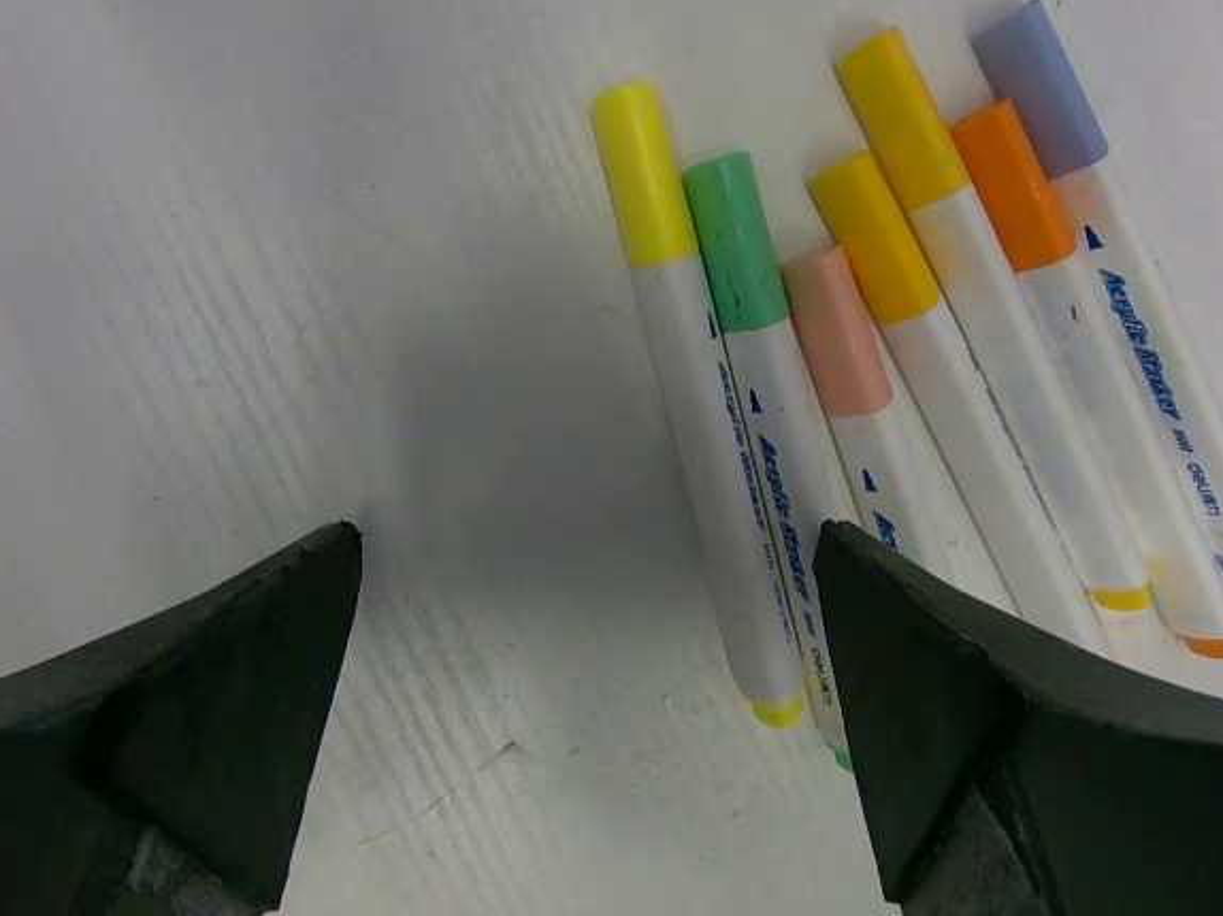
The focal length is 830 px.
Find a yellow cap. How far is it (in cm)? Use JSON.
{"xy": [638, 158], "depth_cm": 14.4}
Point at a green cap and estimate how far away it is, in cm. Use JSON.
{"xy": [731, 235], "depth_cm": 14.8}
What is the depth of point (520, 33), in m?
0.146
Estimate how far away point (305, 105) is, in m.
0.145
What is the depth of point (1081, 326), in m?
0.156
